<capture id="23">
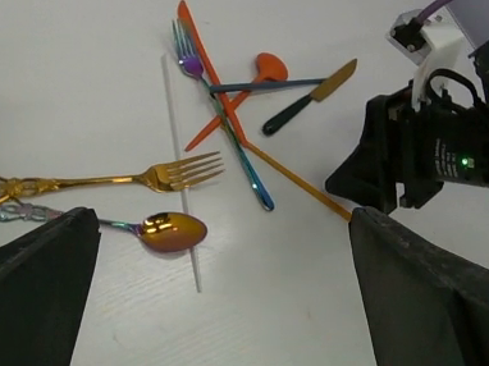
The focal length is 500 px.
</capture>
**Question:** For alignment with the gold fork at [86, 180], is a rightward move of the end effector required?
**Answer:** nope

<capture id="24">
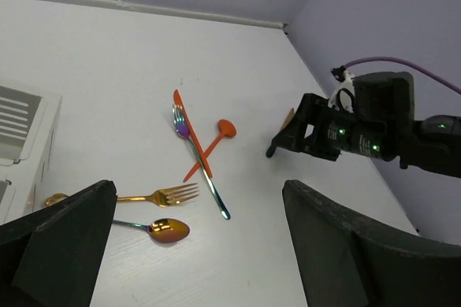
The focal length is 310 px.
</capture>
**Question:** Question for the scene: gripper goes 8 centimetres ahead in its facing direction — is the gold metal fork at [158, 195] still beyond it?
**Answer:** yep

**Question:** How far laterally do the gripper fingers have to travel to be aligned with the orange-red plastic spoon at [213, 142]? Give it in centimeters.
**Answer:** 1.0 centimetres to the right

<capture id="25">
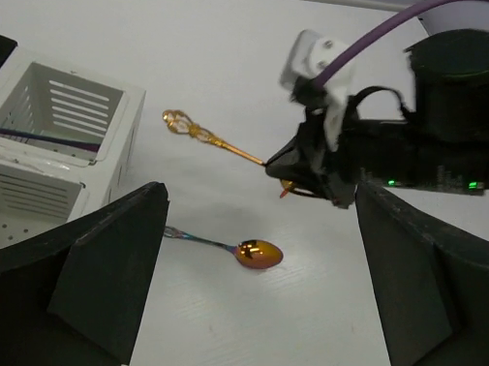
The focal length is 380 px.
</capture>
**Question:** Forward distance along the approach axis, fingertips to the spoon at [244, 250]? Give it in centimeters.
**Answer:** about 9.3 centimetres

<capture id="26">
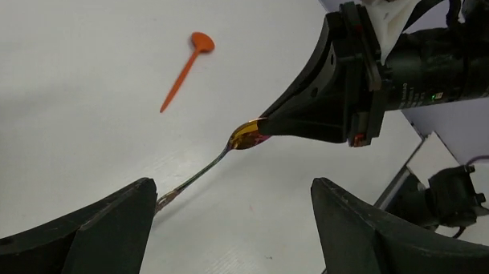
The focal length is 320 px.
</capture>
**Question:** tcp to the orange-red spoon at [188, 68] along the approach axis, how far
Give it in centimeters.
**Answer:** about 30.4 centimetres

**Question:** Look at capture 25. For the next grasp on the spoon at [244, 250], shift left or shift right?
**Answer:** left

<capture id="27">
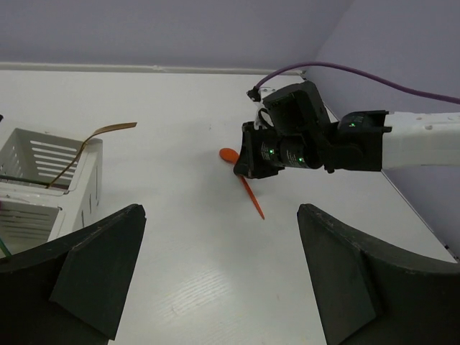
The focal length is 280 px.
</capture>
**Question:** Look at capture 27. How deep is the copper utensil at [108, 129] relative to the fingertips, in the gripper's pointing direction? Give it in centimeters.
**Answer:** about 16.7 centimetres

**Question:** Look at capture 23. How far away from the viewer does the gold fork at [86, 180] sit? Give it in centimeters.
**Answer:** about 40.0 centimetres

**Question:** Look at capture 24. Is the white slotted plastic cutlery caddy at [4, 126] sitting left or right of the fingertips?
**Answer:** left

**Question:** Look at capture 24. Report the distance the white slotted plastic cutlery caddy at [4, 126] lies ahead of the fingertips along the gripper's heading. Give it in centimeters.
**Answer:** about 14.6 centimetres

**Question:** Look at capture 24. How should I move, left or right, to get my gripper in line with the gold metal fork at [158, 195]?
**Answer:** left

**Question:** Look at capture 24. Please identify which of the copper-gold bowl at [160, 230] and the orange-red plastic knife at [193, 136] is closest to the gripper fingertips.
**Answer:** the copper-gold bowl

